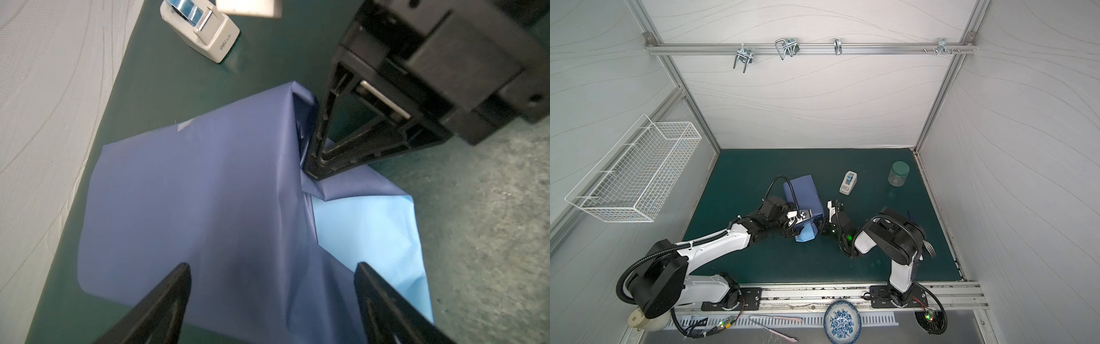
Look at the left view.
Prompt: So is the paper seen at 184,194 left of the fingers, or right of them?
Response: left

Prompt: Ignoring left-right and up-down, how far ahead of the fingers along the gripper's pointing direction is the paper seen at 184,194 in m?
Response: 0.074

